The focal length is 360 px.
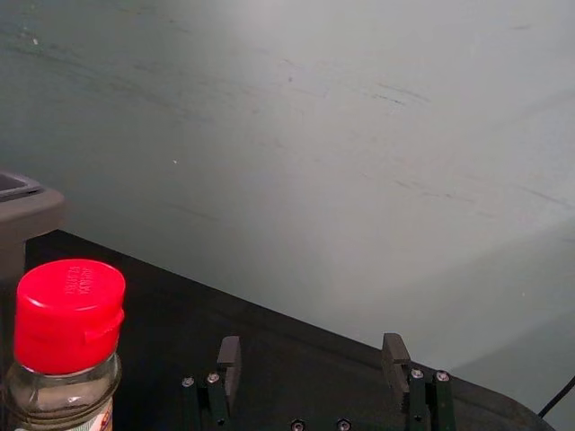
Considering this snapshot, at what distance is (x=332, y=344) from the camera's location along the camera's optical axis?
1.189 feet

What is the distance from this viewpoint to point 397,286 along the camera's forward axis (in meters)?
0.692

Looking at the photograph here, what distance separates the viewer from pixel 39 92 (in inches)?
27.79

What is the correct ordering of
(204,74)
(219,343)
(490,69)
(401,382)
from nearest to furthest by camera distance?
(401,382) → (219,343) → (490,69) → (204,74)

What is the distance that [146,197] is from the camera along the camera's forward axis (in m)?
0.739

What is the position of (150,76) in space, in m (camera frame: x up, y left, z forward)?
(0.258, 0.252, 0.650)

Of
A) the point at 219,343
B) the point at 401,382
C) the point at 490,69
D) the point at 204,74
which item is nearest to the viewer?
the point at 401,382

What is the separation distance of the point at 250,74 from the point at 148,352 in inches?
19.03

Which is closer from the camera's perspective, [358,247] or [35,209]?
[35,209]

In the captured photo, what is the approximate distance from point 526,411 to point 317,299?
42.9 centimetres

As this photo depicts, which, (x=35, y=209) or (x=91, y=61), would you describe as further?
(x=91, y=61)

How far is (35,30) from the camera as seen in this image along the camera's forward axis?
2.175 ft

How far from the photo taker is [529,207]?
600 mm

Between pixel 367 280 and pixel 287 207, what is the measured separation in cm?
21.5

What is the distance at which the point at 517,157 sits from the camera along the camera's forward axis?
57.8 cm

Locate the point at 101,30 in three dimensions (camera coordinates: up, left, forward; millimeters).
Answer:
(338, 337, 639)

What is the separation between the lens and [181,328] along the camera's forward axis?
0.326 metres

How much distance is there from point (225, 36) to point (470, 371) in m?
0.810

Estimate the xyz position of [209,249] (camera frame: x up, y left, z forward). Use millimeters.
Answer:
(-70, 164, 751)

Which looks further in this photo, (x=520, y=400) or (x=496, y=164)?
(x=520, y=400)

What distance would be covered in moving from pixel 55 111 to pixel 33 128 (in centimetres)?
7.2

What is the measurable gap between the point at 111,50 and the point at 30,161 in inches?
12.82

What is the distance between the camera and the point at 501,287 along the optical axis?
65.6cm
